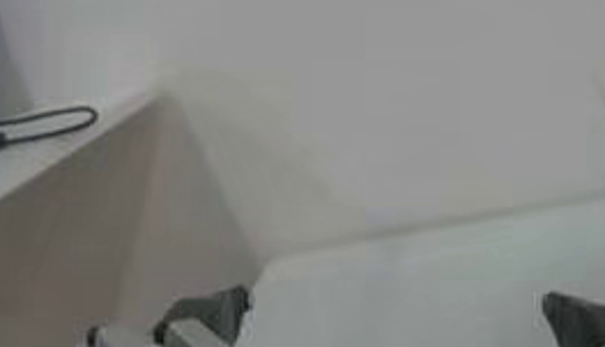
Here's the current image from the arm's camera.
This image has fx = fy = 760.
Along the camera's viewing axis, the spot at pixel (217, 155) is 78.2 cm out.
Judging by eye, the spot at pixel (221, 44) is 74.2 cm from the camera.
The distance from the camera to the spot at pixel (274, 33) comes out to 72.6 cm.
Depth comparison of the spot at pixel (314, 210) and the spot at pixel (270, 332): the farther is the spot at pixel (314, 210).
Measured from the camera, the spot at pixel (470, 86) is 69.8 cm away.
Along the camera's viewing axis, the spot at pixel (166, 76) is 76.7 cm out.
